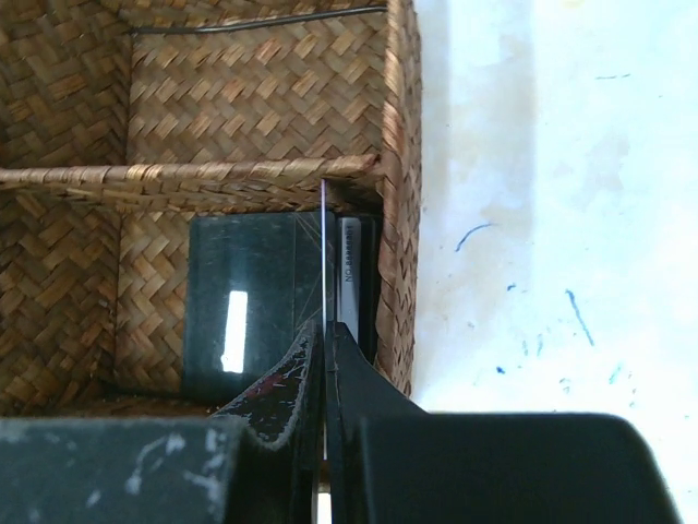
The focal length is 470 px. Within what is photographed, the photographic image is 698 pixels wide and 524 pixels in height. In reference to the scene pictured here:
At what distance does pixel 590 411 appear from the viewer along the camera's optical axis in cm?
19.2

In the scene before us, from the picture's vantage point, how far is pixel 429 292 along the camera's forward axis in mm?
209

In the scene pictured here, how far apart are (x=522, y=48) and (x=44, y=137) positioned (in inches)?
8.44

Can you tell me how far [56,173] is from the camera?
0.175 meters

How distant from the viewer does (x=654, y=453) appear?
0.612 feet

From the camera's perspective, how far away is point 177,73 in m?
0.241

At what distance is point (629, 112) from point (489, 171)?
0.060 m

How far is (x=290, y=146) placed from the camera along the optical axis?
0.740 ft

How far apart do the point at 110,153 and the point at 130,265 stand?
59mm

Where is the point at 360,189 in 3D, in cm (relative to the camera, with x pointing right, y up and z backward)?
(0.4, 2.4, -15.6)

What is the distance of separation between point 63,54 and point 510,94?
202 millimetres

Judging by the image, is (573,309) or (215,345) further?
(215,345)

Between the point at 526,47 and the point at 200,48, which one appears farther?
the point at 200,48

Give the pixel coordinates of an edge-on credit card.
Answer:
(323, 251)

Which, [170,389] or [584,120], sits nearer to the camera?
[584,120]

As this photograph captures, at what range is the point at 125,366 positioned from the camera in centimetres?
23.8

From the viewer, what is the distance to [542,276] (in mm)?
199

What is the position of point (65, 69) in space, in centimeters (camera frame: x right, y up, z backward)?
(-13.0, 8.8, -21.3)
